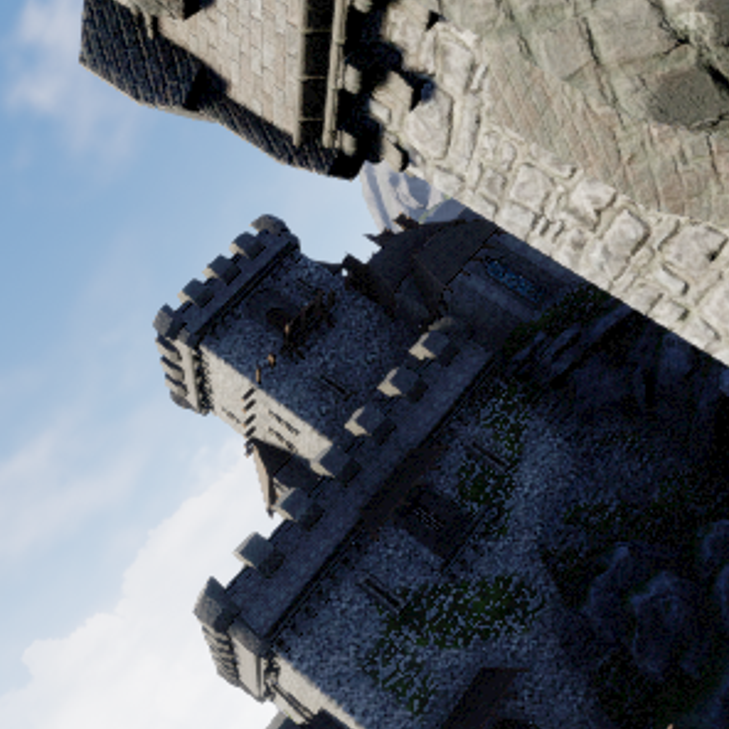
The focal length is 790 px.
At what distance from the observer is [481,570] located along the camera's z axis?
127 feet

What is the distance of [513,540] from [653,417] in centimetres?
1027

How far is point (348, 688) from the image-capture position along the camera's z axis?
1391 inches

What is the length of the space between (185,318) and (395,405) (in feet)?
52.1

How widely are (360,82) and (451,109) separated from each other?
1.01 metres

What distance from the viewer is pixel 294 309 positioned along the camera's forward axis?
5169cm

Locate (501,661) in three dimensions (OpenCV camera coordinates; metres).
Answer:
(6.13, 13.73, 36.79)

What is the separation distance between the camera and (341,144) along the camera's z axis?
950 cm

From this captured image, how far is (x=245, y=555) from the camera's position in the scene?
36747 mm

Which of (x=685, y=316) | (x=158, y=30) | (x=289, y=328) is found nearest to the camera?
(x=685, y=316)

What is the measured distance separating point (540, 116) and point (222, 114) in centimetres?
589

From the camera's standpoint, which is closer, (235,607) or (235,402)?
(235,607)

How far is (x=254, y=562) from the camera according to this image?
36633 mm

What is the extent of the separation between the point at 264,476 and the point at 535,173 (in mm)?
47083

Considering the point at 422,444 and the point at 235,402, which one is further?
the point at 235,402

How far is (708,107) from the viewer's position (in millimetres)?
1943

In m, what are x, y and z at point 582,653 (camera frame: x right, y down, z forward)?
(9.82, 13.35, 37.07)

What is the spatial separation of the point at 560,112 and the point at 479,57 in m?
3.06

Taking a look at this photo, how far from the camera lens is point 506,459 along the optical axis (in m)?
41.7

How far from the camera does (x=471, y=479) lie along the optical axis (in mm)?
41050

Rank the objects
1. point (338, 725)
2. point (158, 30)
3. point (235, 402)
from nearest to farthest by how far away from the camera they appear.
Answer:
point (158, 30)
point (338, 725)
point (235, 402)

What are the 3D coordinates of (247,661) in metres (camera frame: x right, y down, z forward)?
(-6.40, 15.98, 41.41)

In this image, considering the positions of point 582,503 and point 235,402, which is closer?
point 582,503
